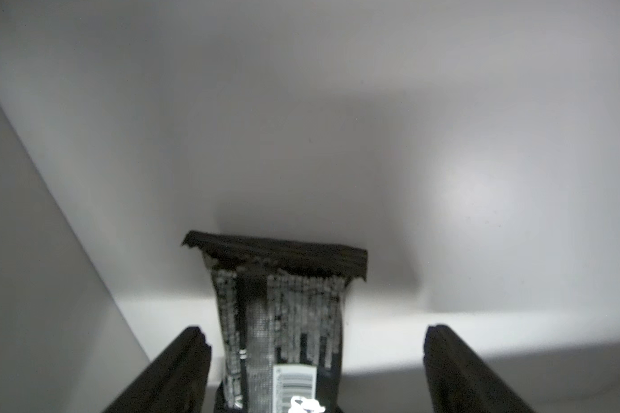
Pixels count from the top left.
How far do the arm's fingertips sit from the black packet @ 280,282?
22 millimetres

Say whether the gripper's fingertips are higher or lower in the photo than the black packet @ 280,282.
lower

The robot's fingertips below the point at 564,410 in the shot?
no

